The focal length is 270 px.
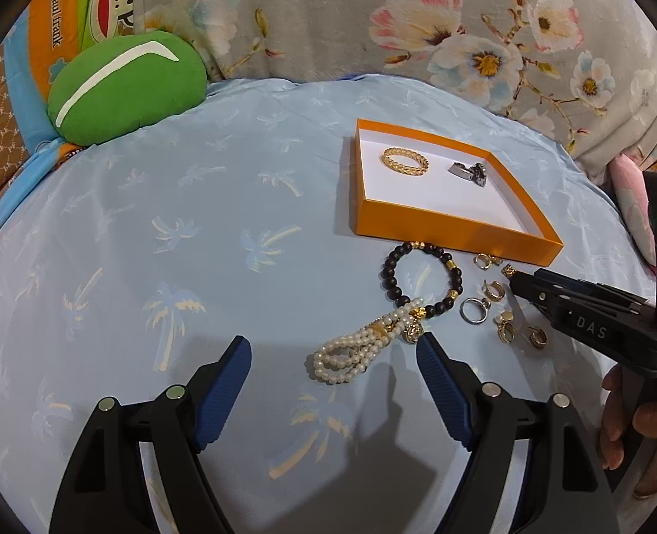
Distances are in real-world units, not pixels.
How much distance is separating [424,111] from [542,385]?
465 millimetres

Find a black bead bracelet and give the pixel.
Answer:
(418, 282)

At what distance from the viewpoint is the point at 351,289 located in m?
0.165

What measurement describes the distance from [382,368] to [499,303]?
0.109 m

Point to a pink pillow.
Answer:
[631, 199]

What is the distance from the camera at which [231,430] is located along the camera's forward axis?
0.101m

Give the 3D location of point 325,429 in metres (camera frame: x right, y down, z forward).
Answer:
(-0.002, 0.076, 0.108)

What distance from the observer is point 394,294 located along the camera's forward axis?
16.1 centimetres

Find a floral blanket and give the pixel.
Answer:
[418,30]

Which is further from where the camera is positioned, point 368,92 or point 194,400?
point 368,92

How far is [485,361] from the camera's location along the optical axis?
137mm

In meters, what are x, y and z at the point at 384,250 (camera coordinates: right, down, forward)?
(0.041, -0.012, 0.192)

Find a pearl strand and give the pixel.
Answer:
(354,353)

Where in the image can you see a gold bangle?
(404, 160)

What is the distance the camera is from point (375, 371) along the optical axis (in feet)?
0.429

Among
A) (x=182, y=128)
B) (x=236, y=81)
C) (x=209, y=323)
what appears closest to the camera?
(x=209, y=323)

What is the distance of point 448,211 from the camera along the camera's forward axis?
240 mm

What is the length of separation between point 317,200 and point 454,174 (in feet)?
0.653

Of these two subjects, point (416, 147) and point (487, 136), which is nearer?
point (416, 147)

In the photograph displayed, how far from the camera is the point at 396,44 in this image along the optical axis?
1.267 ft

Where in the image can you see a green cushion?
[128, 84]

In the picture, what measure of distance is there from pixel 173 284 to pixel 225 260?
4.0cm

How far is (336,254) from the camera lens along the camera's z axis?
7.23 inches
